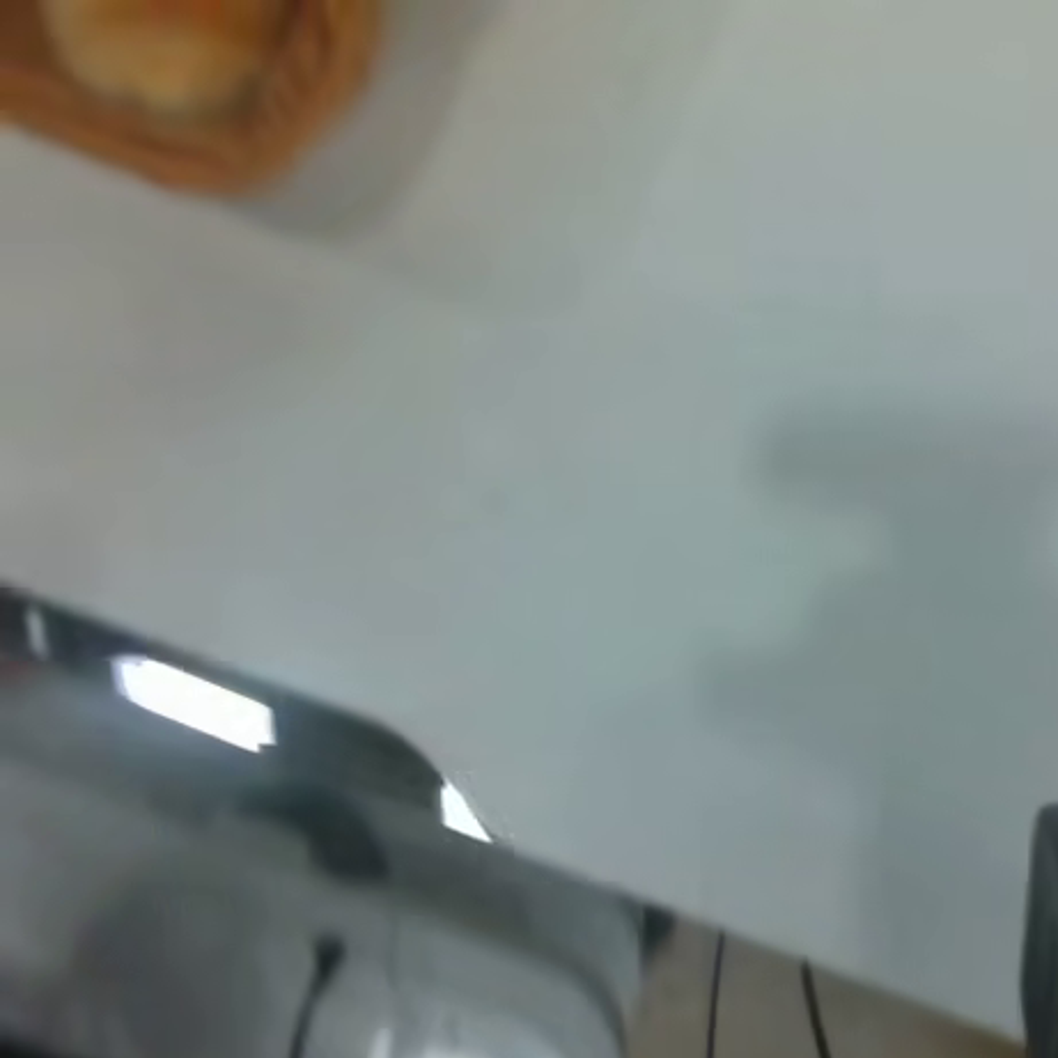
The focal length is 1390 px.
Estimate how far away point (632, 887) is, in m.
0.48
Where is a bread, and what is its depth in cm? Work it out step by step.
Pixel: (180, 58)
Edges: (60, 59), (269, 59)
Span in the image = 269 - 60 = 209 px
True span ~ 5.3 cm
Distance = focal length * true span / span in the image = 1390 * 5.3 / 209 = 35.2 cm
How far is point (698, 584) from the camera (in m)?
0.47
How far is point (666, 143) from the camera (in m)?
0.45
